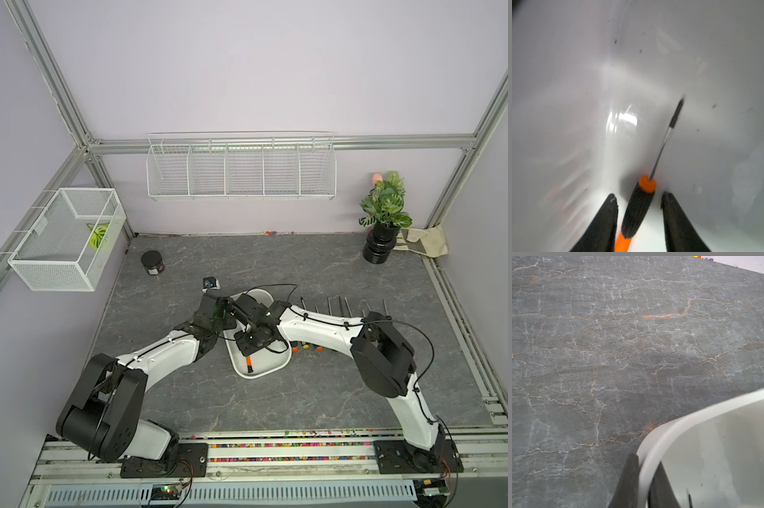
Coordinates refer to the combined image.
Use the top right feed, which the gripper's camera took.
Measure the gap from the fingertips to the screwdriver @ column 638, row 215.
My estimate: 0.8 centimeters.
